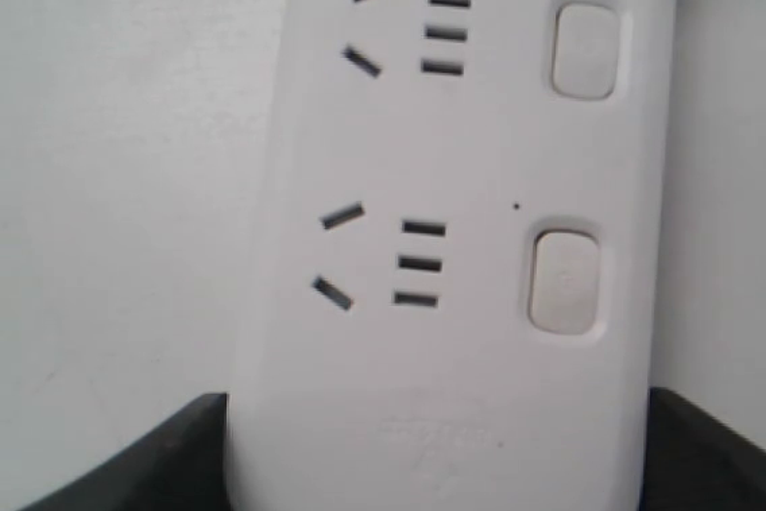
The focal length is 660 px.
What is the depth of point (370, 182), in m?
0.113
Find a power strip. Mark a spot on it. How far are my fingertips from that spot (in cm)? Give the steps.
Where the fingertips would meet: pixel (438, 466), depth ≈ 12.0 cm
Power strip: pixel (438, 394), depth ≈ 10.7 cm
Ahead = object depth - fingertip depth = 10.7 - 12.0 = -1.3 cm
Right of the fingertips ≈ 0.0 cm
Down from the fingertips ≈ -1.5 cm
Straight-line distance = √(ahead² + right² + down²) = √((-1.3)² + 0.0² + (-1.5)²) = 2.0 cm
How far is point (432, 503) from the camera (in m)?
0.104
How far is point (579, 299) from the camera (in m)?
0.111
